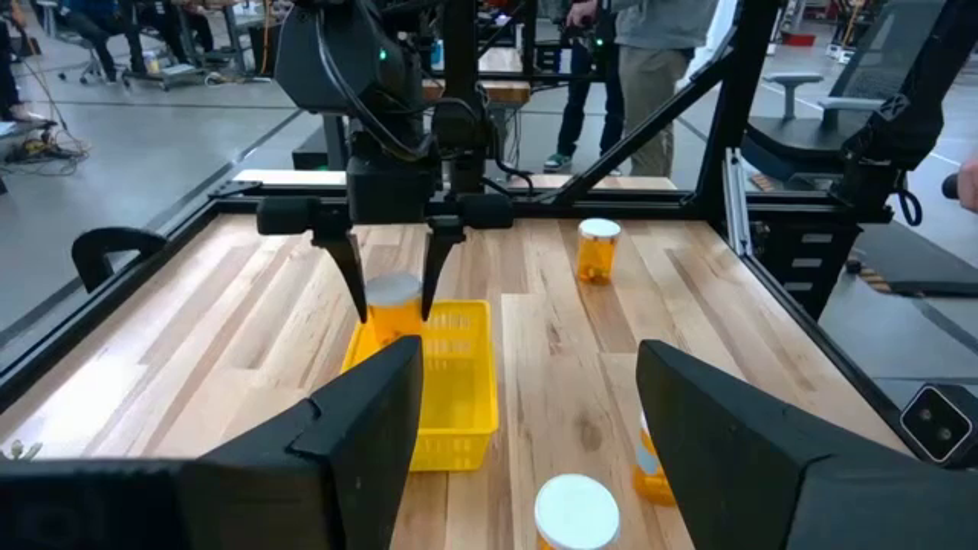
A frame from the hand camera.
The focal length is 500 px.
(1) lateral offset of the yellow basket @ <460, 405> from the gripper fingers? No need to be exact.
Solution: left by 4 cm
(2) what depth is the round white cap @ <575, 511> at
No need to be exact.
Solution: approx. 26 cm
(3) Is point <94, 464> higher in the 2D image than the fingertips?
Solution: no
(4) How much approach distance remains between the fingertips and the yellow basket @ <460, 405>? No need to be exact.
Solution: approx. 26 cm
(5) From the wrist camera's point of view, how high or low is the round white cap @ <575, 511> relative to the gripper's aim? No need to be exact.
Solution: down by 15 cm
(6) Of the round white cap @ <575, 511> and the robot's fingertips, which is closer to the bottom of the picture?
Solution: the round white cap @ <575, 511>
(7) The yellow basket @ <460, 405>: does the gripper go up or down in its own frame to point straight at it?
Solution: down
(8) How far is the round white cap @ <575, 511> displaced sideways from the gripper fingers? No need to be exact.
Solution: right by 3 cm
